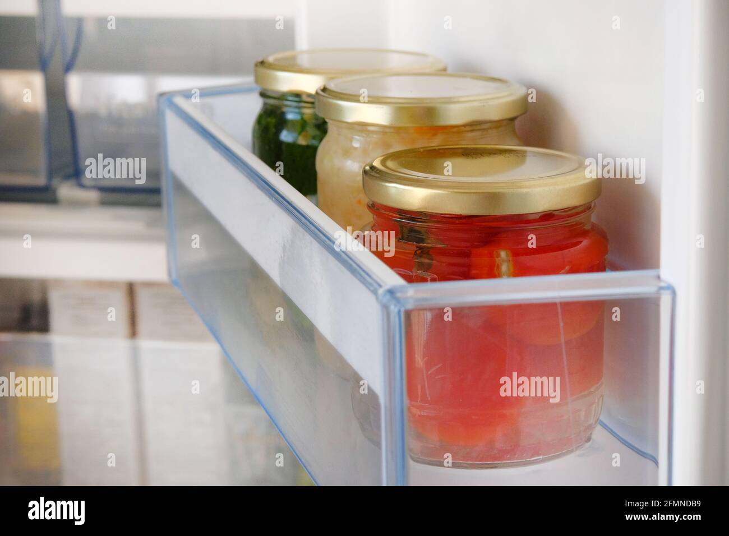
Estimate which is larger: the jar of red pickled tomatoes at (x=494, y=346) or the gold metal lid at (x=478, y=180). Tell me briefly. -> The jar of red pickled tomatoes.
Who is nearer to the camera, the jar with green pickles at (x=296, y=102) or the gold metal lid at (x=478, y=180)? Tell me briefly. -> The gold metal lid is closer.
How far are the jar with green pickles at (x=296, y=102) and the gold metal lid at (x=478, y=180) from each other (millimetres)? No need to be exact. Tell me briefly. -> roughly 189 mm
